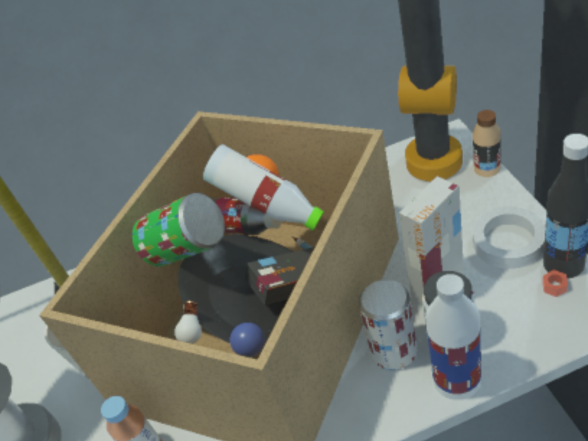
The distance of the surface at column 19, row 384 from the bottle near column 569, row 211 is about 83 centimetres.
Checking the surface at column 418, row 120 against the bottle near column 569, row 211, the farther from the camera turns out to be the surface at column 418, row 120.
By my estimate, the bulb near column 189, row 324 is 85 centimetres from the camera.
The distance between the lens and the surface at column 19, row 384 is 106 centimetres.
The estimated depth of the surface at column 54, row 342 from the camera is 98 centimetres.
The camera is separated from the surface at column 30, row 237 by 104 centimetres.
A string stretched from the bulb near column 189, row 324 to the surface at column 294, row 238 would measure 33 centimetres.
A straight line from the surface at column 211, row 297 to the surface at column 54, row 342 would be 23 centimetres long.
